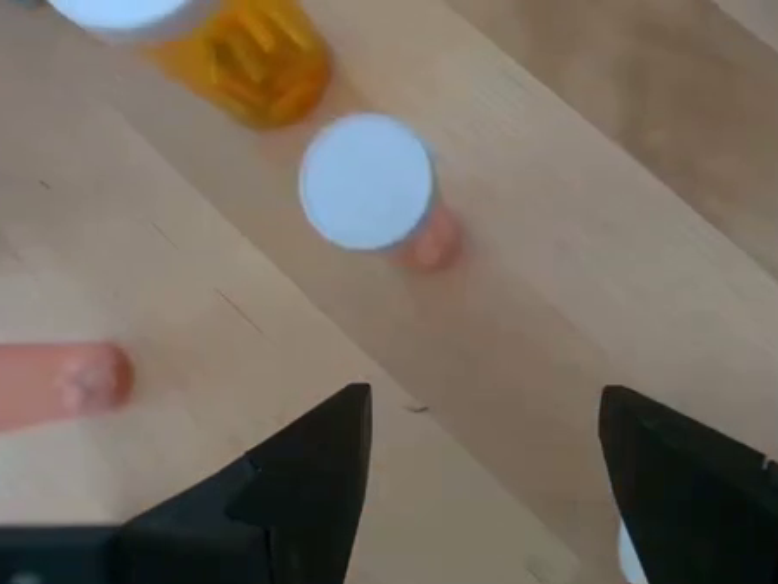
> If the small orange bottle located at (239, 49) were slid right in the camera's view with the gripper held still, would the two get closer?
yes
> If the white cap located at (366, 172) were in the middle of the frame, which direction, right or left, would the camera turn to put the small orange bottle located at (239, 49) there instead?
left
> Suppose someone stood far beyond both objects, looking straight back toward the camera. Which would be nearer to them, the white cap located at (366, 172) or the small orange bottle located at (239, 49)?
the small orange bottle
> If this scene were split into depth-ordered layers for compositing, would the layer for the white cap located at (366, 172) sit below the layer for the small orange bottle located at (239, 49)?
no
